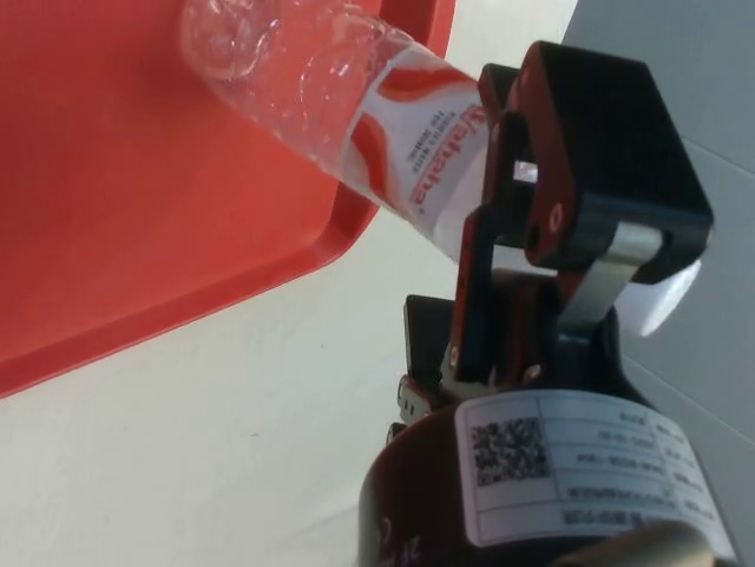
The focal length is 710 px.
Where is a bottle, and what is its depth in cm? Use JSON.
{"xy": [358, 97], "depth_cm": 25.8}
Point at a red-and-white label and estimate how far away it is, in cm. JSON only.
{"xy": [418, 136], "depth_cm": 24.4}
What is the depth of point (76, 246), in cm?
33.5
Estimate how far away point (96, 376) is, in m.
0.399
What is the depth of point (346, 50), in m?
0.266
